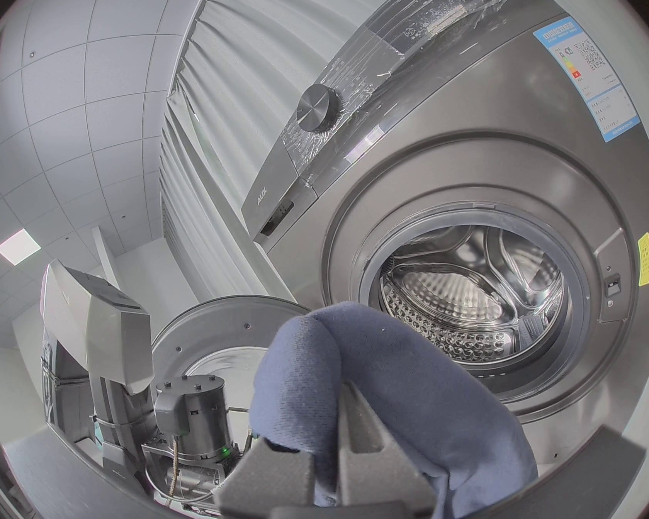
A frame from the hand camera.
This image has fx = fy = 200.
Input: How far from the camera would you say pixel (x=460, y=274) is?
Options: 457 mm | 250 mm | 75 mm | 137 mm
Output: 457 mm
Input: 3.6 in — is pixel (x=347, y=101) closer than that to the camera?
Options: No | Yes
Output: No
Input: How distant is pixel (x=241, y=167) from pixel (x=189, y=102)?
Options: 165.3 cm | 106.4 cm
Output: 106.4 cm
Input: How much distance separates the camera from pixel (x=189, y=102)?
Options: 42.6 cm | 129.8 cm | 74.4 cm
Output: 129.8 cm
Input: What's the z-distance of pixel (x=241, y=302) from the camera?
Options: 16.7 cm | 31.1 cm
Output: 31.1 cm
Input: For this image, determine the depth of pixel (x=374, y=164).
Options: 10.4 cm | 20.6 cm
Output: 20.6 cm
